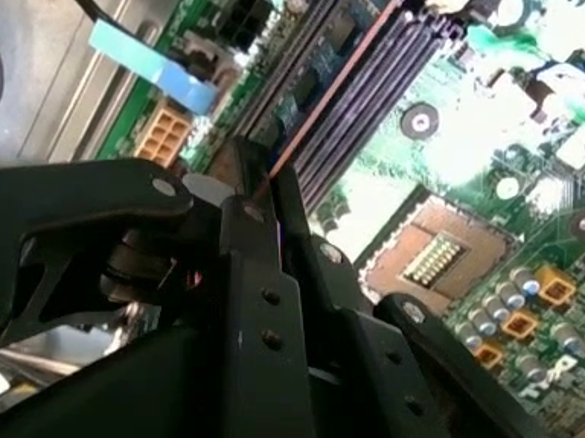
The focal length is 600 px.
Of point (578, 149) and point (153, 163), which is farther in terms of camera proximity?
point (578, 149)

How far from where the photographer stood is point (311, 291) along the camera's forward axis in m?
0.114

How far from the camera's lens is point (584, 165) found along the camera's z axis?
0.671ft

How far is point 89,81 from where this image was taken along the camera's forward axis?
178 mm

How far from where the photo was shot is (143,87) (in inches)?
6.68

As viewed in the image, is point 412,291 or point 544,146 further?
point 412,291

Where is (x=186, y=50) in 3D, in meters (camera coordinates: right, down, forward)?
(-0.029, -0.047, 0.163)

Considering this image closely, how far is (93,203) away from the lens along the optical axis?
3.66 inches

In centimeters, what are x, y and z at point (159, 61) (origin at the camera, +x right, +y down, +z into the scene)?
(-3.4, -4.0, 14.9)

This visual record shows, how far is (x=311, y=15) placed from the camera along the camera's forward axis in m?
0.161

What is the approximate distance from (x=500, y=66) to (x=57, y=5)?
132 millimetres

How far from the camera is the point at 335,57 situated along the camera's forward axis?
0.167 metres

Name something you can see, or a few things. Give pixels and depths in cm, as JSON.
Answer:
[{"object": "ram", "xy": [335, 73], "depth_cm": 16.6}]

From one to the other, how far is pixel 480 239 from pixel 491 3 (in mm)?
88

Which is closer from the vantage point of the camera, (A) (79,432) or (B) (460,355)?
(A) (79,432)

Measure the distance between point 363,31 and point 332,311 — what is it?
0.089 metres

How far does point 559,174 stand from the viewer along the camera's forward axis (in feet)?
0.674

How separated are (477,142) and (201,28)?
0.093 meters
